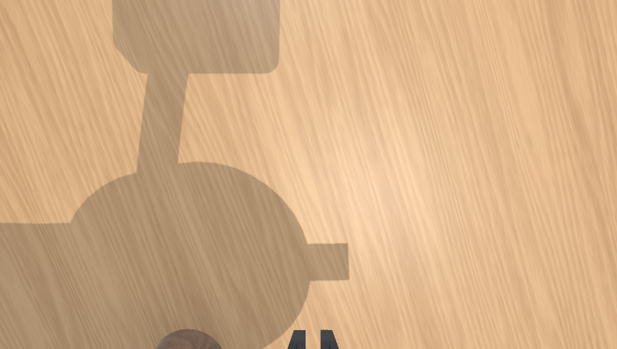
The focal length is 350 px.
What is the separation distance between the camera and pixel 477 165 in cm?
17.9

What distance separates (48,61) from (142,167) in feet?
0.217

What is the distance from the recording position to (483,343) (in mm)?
191

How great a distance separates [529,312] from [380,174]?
0.361 feet

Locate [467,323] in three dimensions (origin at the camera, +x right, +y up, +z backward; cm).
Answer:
(8.5, -8.0, -19.0)

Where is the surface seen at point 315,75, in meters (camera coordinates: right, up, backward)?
(0.003, 0.048, -0.172)

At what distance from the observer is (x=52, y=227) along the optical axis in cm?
18.1

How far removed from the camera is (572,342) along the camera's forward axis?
19.1cm

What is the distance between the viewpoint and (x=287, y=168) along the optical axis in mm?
178

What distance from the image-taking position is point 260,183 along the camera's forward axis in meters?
0.179

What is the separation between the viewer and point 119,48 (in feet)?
0.557

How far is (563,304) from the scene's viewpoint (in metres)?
0.189

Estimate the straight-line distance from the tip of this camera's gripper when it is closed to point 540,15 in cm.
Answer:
17.9

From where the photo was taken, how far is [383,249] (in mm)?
184

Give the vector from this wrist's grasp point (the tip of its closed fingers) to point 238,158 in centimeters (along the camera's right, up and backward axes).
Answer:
(-3.7, 6.0, -6.5)

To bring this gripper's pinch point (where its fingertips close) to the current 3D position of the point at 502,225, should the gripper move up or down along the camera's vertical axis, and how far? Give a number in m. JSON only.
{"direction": "up", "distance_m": 0.026}

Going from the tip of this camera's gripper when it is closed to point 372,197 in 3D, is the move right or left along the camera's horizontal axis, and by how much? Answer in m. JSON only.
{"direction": "right", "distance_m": 0.031}

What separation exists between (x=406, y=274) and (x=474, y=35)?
12.3cm

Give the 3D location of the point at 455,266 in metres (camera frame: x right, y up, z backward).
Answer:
(0.077, -0.048, -0.185)

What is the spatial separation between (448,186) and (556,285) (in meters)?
0.080

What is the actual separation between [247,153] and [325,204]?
0.155ft

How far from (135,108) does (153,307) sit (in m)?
0.103
